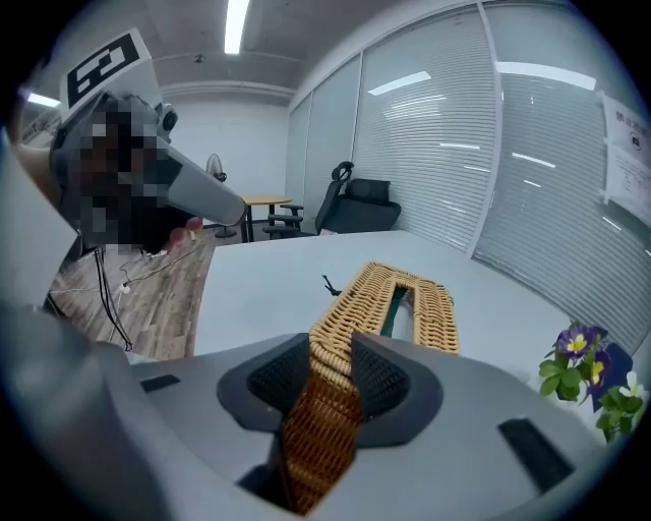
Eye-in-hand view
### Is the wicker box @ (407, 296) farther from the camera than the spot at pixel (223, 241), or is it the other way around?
The more distant is the spot at pixel (223, 241).

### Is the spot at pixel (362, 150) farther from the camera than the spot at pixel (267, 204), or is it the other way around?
The more distant is the spot at pixel (267, 204).

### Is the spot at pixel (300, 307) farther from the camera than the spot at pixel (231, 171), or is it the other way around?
The more distant is the spot at pixel (231, 171).

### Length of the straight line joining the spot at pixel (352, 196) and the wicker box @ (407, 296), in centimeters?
roughly 101.4 cm

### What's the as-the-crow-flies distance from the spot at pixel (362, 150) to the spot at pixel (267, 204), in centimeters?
About 102.1 cm.

